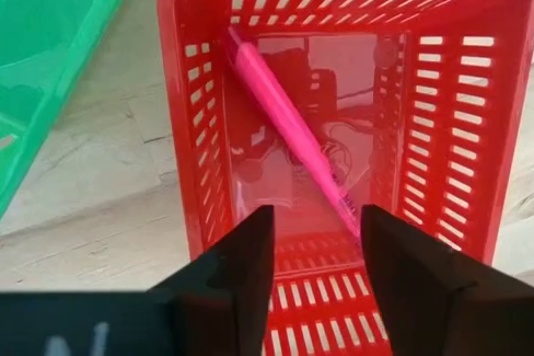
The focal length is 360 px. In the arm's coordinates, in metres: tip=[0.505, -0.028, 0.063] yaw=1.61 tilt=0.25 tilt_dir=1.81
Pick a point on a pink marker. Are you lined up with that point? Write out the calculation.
Pink marker: pixel (286, 115)
Spot straight below the gripper: (277, 164)
Gap right in the picture ≈ 0.000 m
Gap up in the picture ≈ 0.026 m
Picture right, in the arm's axes = (cos(yaw), sin(yaw)) = (cos(1.61), sin(1.61)) = (-0.039, 0.999)
Picture up, in the arm's axes = (-sin(yaw), cos(yaw)) = (-0.999, -0.039)
Move = gap right × picture right + gap up × picture up = 0.000 × (-0.039, 0.999) + 0.026 × (-0.999, -0.039) = (-0.026, -0.001) m
New position = tip + move = (0.505, -0.028) + (-0.026, -0.001) = (0.479, -0.029) m
Distance to move = √((-0.026)² + (-0.001)²) = 0.026 m
Lined up (within 0.02 m)? 0.026 ≥ 0.02, so no
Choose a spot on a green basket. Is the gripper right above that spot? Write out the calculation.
Green basket: pixel (11, 82)
Spot straight below the gripper: (277, 164)
Gap right in the picture ≈ -0.105 m
Gap up in the picture ≈ 0.040 m
Picture right, in the arm's axes = (cos(yaw), sin(yaw)) = (cos(1.61), sin(1.61)) = (-0.039, 0.999)
Picture up, in the arm's axes = (-sin(yaw), cos(yaw)) = (-0.999, -0.039)
Move = gap right × picture right + gap up × picture up = -0.105 × (-0.039, 0.999) + 0.040 × (-0.999, -0.039) = (-0.036, -0.106) m
New position = tip + move = (0.505, -0.028) + (-0.036, -0.106) = (0.469, -0.134) m
Distance to move = √((-0.036)² + (-0.106)²) = 0.112 m
Lined up (within 0.02 m)? 0.112 ≥ 0.02, so no
